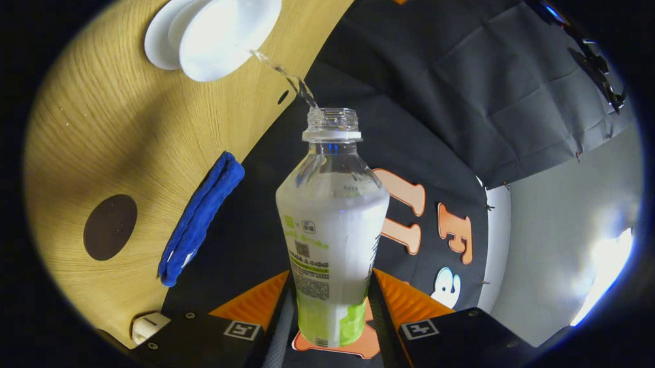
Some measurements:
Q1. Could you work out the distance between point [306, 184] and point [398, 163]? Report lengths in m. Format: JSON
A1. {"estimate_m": 0.792}

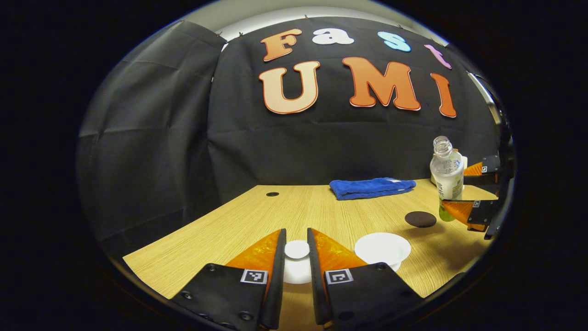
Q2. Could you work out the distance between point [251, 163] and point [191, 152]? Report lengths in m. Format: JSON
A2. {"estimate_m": 0.317}

